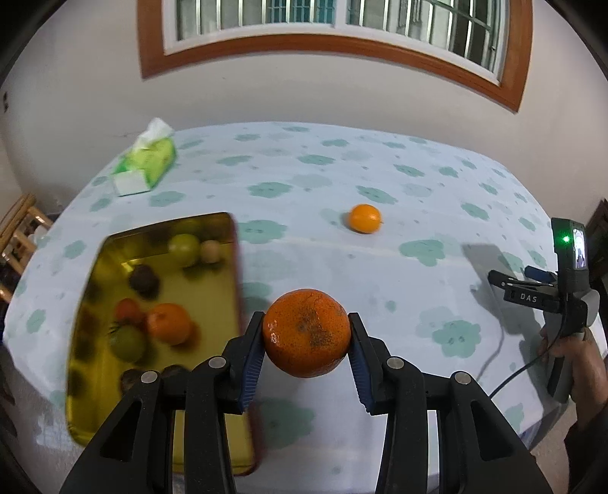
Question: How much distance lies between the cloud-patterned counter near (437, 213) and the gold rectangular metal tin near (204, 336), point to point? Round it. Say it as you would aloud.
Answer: Thirty-six centimetres.

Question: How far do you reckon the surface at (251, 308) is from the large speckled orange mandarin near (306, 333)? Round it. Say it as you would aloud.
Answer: Fourteen centimetres.

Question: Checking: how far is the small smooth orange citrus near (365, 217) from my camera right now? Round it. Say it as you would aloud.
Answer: Twenty-seven centimetres.

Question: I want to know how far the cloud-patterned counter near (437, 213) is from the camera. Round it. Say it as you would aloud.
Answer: Thirty-three centimetres.

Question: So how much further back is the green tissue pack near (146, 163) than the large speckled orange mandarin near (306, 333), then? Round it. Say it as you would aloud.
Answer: Twenty-four centimetres.

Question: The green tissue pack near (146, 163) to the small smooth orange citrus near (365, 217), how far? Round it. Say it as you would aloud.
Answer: Thirty-eight centimetres.

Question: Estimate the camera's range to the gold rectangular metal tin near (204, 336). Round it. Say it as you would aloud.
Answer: Nineteen centimetres.

